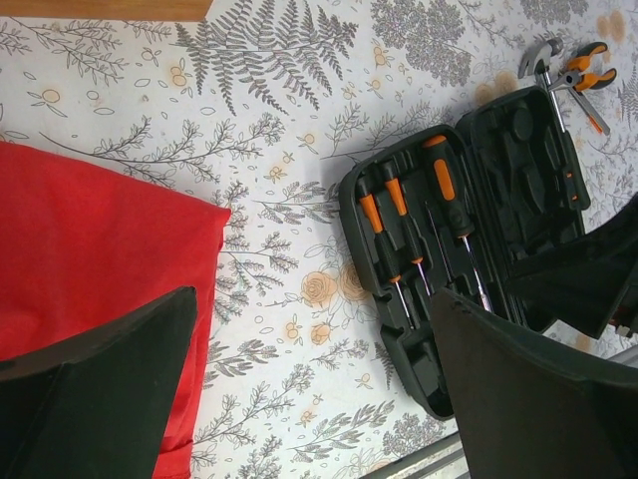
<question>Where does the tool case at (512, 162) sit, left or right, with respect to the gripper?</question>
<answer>right</answer>
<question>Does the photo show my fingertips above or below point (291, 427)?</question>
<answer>above</answer>
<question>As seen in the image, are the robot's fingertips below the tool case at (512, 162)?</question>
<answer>yes</answer>
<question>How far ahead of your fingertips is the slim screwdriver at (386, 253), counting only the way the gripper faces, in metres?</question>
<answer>0.12 m</answer>
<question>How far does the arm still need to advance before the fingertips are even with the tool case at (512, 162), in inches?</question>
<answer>9 in</answer>
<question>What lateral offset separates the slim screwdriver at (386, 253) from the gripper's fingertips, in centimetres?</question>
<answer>6 cm to the right</answer>
